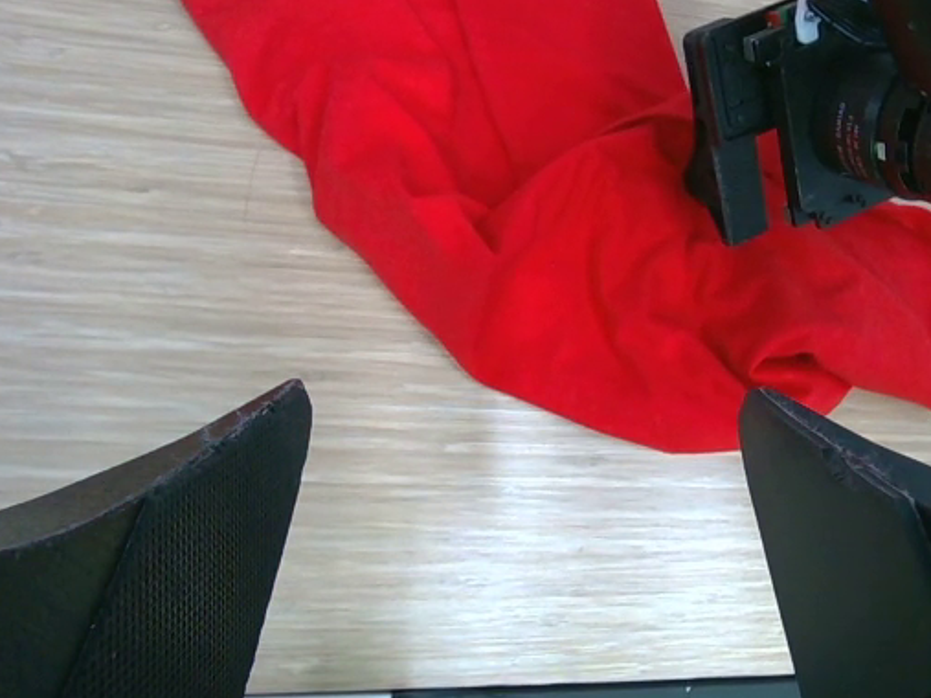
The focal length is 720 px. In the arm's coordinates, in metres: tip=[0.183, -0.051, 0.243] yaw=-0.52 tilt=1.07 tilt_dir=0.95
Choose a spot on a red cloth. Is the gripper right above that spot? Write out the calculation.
Red cloth: pixel (465, 68)
Going straight down, the gripper lands at: (451, 430)
Gap right in the picture ≈ 0.003 m
Gap up in the picture ≈ 0.201 m
Picture right, in the arm's axes = (cos(yaw), sin(yaw)) = (cos(-0.52), sin(-0.52)) = (0.868, -0.497)
Picture up, in the arm's axes = (-sin(yaw), cos(yaw)) = (0.497, 0.868)
Move = gap right × picture right + gap up × picture up = 0.003 × (0.868, -0.497) + 0.201 × (0.497, 0.868) = (0.103, 0.173) m
Target = tip + move = (0.183, -0.051) + (0.103, 0.173) = (0.286, 0.122) m
Length of the move = √(0.103² + 0.173²) = 0.201 m
Lined up (within 0.02 m)? 0.201 ≥ 0.02, so no
